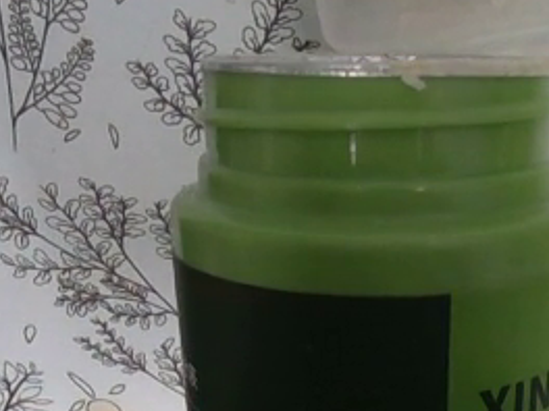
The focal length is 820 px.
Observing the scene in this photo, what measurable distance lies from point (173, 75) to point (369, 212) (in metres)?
0.082

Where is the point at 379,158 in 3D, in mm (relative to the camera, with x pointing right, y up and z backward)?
(10, 4, -78)

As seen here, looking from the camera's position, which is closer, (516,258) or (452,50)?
(516,258)

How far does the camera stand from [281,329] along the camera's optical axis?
0.082 m

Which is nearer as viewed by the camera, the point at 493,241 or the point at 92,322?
the point at 493,241

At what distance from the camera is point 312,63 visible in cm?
7.9

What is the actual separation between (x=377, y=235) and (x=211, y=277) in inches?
0.78

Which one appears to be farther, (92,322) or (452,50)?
(92,322)

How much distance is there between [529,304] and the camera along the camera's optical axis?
0.081 m

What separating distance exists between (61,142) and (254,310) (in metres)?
0.092

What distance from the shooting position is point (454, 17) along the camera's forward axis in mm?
137

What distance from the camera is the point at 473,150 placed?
3.11 inches

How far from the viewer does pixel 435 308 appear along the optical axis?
0.077m

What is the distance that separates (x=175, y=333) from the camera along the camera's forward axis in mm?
186

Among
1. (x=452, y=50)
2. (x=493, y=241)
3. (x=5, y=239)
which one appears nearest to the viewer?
(x=493, y=241)

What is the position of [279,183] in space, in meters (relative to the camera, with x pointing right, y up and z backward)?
(0.001, 0.002, -0.082)

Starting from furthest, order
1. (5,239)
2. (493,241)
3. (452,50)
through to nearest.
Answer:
(5,239), (452,50), (493,241)

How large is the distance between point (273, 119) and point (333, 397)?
0.028m

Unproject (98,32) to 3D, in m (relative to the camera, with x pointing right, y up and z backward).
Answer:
(-0.030, 0.029, -0.151)

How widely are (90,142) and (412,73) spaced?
0.098 m

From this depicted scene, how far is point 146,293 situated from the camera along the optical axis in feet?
0.595

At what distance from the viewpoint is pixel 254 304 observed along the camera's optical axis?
0.083 metres
